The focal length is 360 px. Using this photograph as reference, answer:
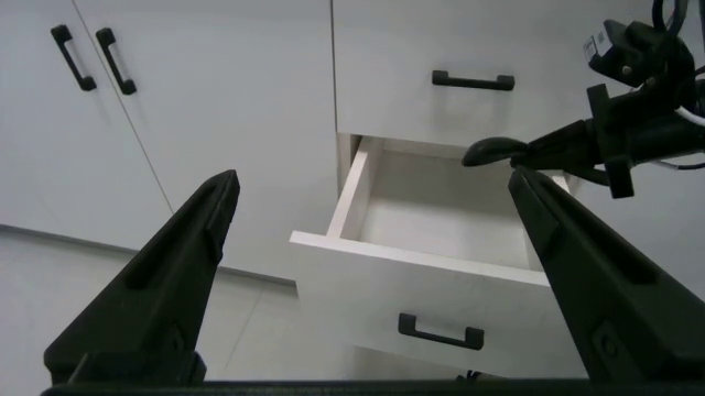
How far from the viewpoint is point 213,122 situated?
0.604m

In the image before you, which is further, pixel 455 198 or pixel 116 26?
pixel 455 198

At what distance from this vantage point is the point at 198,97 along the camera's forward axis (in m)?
0.577

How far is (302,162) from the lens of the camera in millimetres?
618

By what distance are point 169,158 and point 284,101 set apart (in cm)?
28.5

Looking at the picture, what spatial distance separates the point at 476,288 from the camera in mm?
391

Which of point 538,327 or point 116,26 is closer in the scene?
point 538,327

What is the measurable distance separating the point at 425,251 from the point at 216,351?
21.80 inches

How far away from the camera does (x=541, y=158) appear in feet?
1.167

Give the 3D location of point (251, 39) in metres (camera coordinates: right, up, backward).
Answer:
(-0.135, 0.229, -0.495)

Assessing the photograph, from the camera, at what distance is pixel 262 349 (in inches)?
32.87

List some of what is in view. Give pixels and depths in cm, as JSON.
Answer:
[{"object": "drawer", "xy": [419, 259], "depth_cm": 38.9}]

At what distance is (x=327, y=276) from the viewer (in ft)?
1.421

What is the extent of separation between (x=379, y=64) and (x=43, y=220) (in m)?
0.965

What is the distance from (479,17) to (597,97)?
0.607 ft

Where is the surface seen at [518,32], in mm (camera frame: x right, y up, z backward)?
(198, 205, -424)

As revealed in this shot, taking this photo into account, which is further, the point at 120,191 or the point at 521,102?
the point at 120,191

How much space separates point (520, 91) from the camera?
46.9 cm
